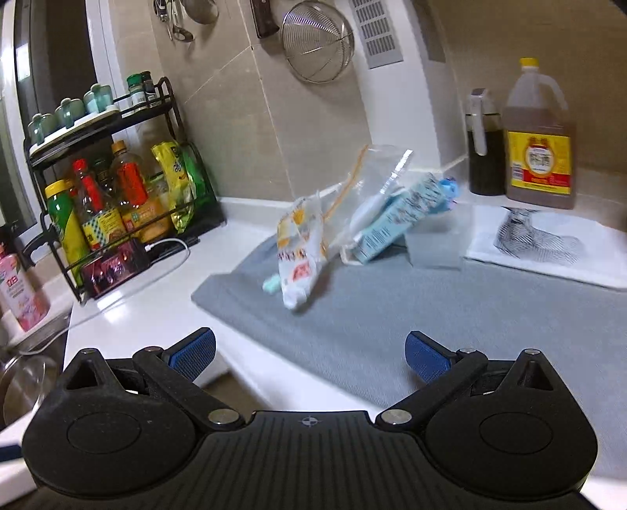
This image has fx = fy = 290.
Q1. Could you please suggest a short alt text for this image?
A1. Gripper facing a cluttered kitchen counter

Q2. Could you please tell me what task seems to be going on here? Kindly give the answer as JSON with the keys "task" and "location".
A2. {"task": "handling or sorting small packets and tubes with a two-fingered gripper", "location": "kitchen counter"}

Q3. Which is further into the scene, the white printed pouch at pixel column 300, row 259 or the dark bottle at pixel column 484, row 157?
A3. The dark bottle lies farther out.

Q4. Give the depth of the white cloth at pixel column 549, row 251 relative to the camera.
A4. The white cloth at pixel column 549, row 251 sits about 10.2 inches away.

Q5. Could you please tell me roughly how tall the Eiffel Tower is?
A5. The Eiffel Tower is about 330 metres tall.

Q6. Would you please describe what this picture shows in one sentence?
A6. A black two-fingered gripper with blue pads faces a kitchen counter where packets and tubes lie on a grey mat, with a rack of bottles on the left and a large jug of brown liquid at the back.

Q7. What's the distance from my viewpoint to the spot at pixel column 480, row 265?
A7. That's 11.4 inches.

